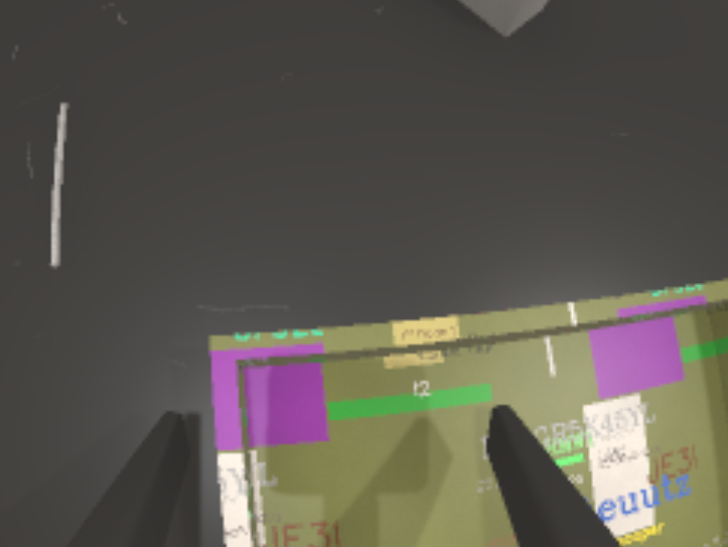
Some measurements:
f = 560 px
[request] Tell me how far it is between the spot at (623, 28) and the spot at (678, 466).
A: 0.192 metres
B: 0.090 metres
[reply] A
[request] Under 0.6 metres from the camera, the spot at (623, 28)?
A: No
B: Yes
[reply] B
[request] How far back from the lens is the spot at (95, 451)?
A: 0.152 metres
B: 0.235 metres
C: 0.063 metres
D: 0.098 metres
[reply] A
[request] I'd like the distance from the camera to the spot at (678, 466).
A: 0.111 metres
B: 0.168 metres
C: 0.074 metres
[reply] B
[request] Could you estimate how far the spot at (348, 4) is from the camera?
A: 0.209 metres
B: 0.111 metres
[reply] A
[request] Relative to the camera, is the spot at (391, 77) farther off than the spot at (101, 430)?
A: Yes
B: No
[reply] A
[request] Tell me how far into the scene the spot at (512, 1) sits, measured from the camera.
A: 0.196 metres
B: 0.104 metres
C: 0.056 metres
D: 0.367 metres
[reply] A
